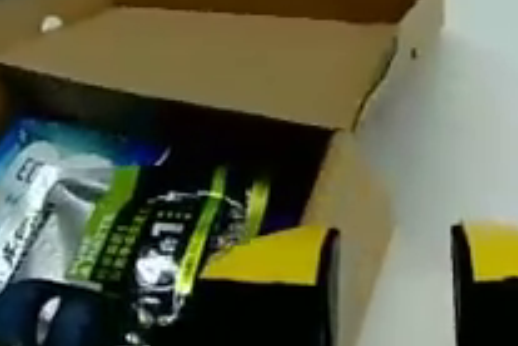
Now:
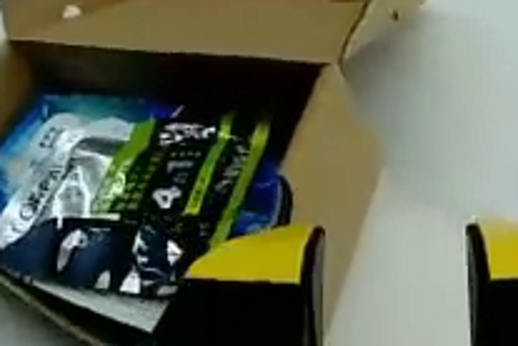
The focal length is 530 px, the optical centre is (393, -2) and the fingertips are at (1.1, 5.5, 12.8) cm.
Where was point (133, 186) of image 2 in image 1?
[115, 250]
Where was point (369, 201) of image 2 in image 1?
[382, 256]
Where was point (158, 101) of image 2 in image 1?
[143, 142]
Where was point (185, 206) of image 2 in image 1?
[174, 280]
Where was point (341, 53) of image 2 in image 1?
[356, 118]
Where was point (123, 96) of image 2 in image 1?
[104, 131]
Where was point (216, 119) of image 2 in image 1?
[208, 172]
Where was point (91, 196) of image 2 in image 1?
[70, 256]
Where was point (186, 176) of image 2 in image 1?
[175, 243]
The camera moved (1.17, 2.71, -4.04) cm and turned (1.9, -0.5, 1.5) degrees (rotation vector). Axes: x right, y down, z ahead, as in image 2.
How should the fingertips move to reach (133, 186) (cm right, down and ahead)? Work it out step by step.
Same point in image 1: (115, 250)
Lens distortion: too large to triangulate
Estimated depth ≈ 23.1 cm
Right of the camera ≈ -13.0 cm
Down from the camera ≈ 9.4 cm
Offset = (right, down, depth) - fingertips = (-13.0, 9.4, 23.1) - (1.1, 5.5, 12.8) = (-14.1, 3.9, 10.3) cm
Between the fingers? no
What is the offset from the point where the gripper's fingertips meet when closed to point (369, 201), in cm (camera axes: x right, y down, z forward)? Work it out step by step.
Same point in image 1: (382, 256)
Lens distortion: too large to triangulate
Estimated depth ≈ 26.5 cm
Right of the camera ≈ -1.3 cm
Down from the camera ≈ 10.7 cm
Offset = (right, down, depth) - fingertips = (-1.3, 10.7, 26.5) - (1.1, 5.5, 12.8) = (-2.4, 5.2, 13.7) cm
Between the fingers? no
